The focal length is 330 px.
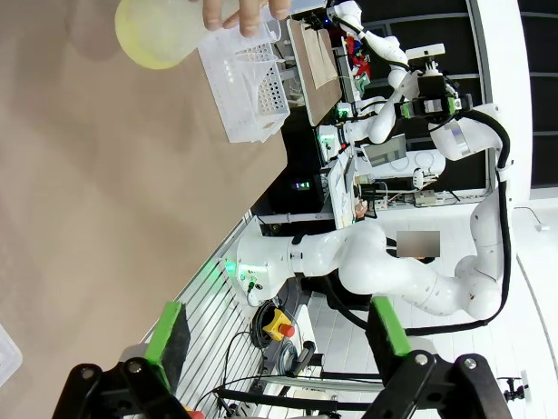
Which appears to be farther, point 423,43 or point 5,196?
point 423,43

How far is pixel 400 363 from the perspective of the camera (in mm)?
104

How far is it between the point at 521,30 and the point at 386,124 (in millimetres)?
3619

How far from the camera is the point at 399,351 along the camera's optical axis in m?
0.107

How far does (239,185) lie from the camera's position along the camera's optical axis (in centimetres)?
67.6

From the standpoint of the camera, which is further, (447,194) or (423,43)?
(447,194)

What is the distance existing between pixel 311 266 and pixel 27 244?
2.206 ft

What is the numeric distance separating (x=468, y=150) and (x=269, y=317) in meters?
0.744

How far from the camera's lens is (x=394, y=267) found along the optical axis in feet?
2.386

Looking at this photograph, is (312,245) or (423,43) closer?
(312,245)

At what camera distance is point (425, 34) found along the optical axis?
4.003 meters

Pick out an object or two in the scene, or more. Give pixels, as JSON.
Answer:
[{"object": "flask", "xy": [162, 30]}]

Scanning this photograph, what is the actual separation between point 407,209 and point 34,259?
5.040m

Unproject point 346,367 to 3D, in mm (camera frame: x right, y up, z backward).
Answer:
(567, -1328, -2511)

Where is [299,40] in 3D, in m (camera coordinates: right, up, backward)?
(0.115, 0.937, -1.658)

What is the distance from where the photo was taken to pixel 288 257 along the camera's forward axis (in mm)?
834

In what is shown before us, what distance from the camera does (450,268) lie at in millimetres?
3375

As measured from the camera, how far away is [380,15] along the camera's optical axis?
4.096m
